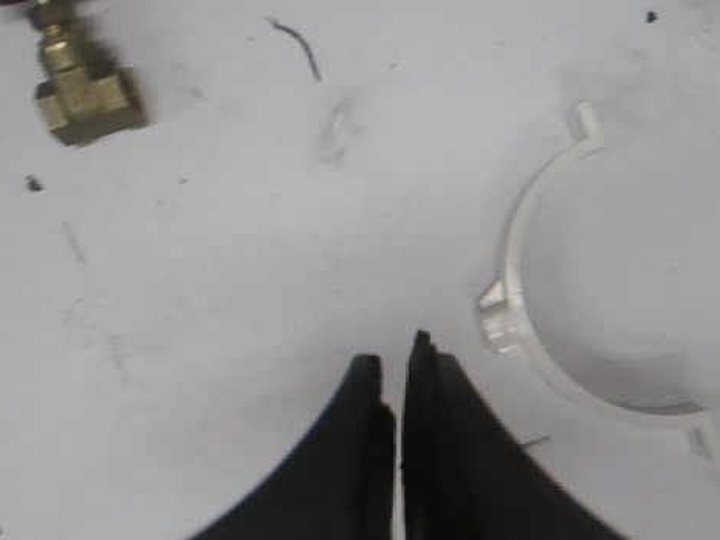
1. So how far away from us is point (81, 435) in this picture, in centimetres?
32.1 cm
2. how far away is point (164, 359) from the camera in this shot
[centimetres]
32.0 cm
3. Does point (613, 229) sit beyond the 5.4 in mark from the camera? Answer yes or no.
Yes
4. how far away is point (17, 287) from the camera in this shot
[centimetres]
32.4 cm
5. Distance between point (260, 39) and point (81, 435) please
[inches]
7.1 in
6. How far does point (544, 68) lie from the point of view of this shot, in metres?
0.316 m
